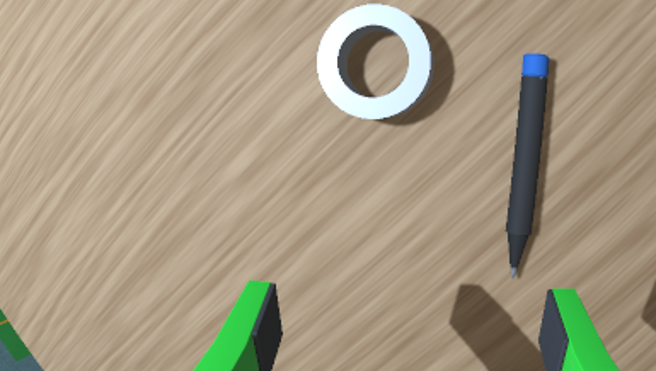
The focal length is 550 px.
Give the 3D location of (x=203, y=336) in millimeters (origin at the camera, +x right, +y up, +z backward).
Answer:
(-71, -84, -296)

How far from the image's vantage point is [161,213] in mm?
293

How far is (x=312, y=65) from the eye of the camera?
0.26 meters

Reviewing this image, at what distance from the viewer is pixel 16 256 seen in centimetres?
33.1

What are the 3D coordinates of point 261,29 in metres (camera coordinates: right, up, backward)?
(-0.034, 0.076, -0.264)

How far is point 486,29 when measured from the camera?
0.772 ft

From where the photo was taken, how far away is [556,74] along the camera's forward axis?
23.0 centimetres

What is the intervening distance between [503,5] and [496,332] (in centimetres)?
15.7

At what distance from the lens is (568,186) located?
9.25 inches

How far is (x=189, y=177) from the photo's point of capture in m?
0.28

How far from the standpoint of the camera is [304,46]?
0.26 meters

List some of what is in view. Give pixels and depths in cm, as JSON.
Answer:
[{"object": "marker", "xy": [527, 155], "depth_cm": 22.7}]
